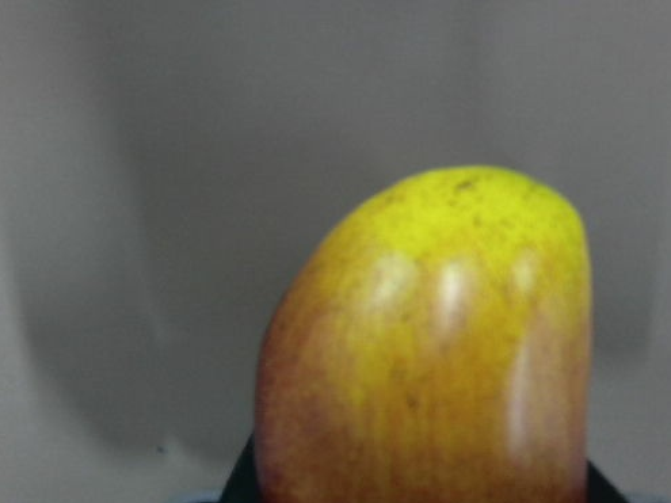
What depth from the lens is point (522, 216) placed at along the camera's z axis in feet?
0.375

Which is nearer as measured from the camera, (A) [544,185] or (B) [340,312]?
(B) [340,312]

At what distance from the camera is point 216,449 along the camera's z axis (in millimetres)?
146

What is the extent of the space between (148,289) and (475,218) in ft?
0.232

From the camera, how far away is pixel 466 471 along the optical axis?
10.6cm

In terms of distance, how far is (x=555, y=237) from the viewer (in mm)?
117

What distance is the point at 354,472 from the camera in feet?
0.350

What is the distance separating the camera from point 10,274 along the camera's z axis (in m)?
0.132

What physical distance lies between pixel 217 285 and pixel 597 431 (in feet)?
0.322

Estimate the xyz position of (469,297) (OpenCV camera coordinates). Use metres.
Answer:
(0.023, 0.008, 0.106)

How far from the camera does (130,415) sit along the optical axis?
5.59 inches

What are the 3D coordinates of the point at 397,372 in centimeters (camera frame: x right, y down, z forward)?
(1.0, 2.0, 10.5)

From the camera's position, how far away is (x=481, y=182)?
0.118 meters

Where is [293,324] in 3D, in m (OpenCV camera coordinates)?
(-0.008, 0.014, 0.117)

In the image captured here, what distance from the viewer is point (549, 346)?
11.2 cm

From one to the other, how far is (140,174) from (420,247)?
61 mm

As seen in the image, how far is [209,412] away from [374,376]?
5.4 centimetres

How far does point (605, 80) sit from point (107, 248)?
0.111 meters

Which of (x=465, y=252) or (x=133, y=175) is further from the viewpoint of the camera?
(x=133, y=175)

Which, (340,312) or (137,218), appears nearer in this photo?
(340,312)

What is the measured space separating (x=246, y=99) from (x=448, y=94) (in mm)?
42
